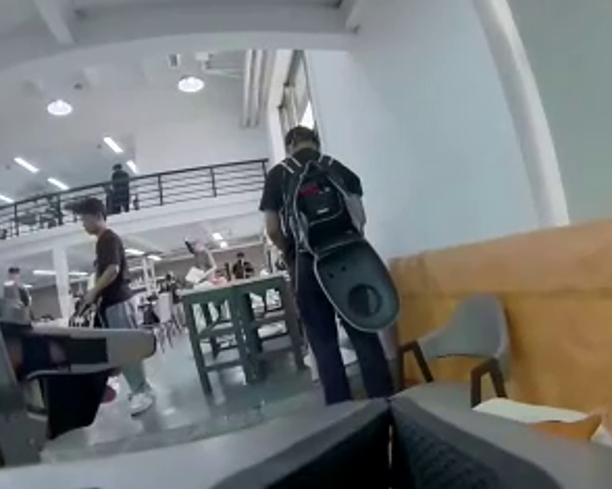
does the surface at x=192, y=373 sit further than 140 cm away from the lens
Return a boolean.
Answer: True
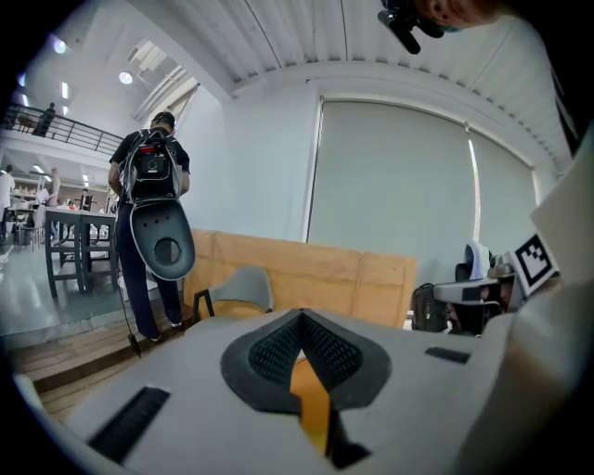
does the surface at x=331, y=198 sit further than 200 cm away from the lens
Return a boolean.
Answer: False
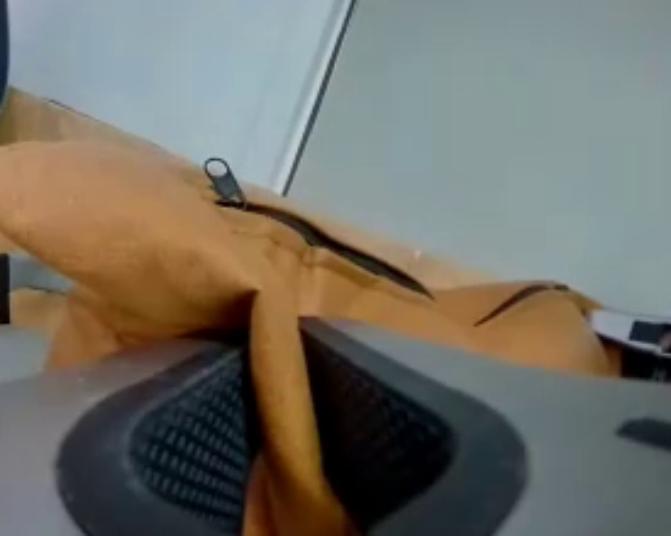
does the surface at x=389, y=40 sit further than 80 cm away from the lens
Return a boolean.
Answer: True
